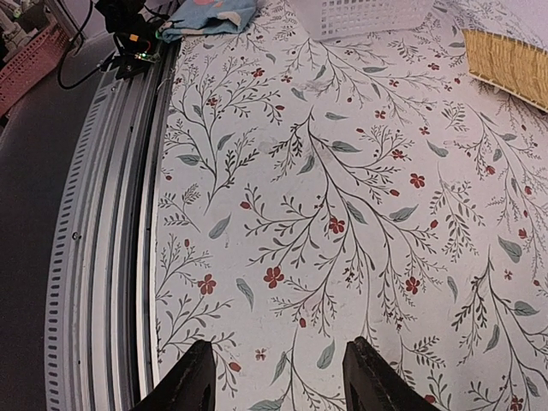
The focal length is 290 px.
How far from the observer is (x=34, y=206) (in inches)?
13.88

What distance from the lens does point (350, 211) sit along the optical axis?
267 millimetres

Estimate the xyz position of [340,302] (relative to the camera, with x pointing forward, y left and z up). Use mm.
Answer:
(232, -55, -84)

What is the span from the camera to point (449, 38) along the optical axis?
1.186 ft

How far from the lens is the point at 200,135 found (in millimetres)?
343

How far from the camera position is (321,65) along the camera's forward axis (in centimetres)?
36.5

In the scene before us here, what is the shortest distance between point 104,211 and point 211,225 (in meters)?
0.152

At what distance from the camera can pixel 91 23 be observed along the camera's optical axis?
57.6 cm

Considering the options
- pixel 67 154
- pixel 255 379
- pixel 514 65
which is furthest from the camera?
pixel 67 154

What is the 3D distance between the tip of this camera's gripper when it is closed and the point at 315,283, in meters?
0.154

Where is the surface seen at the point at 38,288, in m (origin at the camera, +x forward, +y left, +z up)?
(0.287, 0.315, -0.113)

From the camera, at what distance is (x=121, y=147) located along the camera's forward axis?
0.363m

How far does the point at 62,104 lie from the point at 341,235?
592 mm

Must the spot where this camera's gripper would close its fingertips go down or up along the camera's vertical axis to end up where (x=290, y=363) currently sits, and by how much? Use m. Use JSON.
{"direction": "down", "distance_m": 0.080}

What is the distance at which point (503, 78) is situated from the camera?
289 mm

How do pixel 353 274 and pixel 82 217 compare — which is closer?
pixel 353 274

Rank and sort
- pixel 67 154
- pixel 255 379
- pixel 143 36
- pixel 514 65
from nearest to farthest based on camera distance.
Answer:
pixel 255 379 < pixel 514 65 < pixel 67 154 < pixel 143 36

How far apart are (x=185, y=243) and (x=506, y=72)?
482mm

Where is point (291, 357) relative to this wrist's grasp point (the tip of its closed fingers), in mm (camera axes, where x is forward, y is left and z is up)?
(125, -12, -75)

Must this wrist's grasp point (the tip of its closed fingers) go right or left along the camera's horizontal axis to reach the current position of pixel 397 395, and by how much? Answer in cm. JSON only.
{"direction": "right", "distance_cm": 2.9}

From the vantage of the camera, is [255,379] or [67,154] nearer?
[255,379]

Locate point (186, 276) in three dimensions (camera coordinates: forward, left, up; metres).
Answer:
(0.266, 0.086, -0.070)

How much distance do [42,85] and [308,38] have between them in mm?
693

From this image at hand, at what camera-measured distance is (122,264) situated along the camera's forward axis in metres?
0.288

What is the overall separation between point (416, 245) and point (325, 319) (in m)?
0.105

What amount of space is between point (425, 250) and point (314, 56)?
30.0 cm

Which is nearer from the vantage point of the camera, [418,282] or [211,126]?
[418,282]
